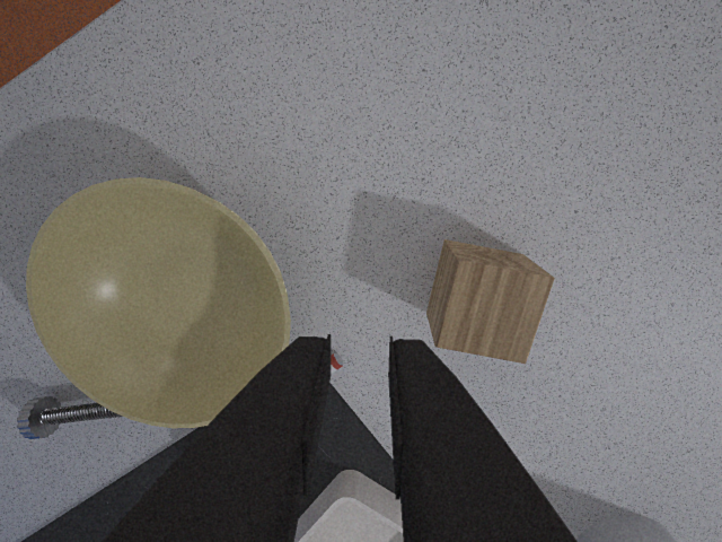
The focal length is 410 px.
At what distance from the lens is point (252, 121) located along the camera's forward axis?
241 mm

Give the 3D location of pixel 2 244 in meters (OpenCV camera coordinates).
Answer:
(-0.240, -0.018, 0.272)

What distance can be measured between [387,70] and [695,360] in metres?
0.272

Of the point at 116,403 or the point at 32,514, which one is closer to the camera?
the point at 116,403

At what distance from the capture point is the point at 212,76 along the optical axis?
23.5 centimetres

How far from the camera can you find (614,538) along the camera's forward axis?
295 mm

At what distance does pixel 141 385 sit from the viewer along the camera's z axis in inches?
10.27

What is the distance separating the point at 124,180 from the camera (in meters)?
0.205

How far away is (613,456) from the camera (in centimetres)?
29.4

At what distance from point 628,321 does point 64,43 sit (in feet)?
1.257

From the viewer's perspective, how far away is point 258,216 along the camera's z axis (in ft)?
0.843

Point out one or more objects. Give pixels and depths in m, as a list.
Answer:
- bolt [50, 413]: 0.287 m
- bowl [156, 299]: 0.273 m
- block [486, 302]: 0.212 m

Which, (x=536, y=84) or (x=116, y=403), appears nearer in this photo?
(x=536, y=84)

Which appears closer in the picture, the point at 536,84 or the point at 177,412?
the point at 536,84

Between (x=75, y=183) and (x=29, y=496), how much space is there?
27.0 cm

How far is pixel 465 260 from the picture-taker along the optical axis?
209mm

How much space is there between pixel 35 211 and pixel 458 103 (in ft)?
0.904

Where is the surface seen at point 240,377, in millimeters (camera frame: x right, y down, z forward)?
(-77, 68, 259)
